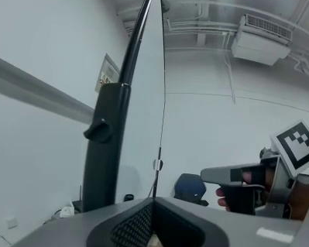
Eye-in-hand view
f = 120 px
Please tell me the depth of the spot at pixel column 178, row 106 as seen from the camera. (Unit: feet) 6.7
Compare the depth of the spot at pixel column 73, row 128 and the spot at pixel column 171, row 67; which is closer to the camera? spot at pixel column 73, row 128
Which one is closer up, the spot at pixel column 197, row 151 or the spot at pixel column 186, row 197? spot at pixel column 186, row 197
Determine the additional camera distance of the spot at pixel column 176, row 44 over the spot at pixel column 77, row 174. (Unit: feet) 4.0
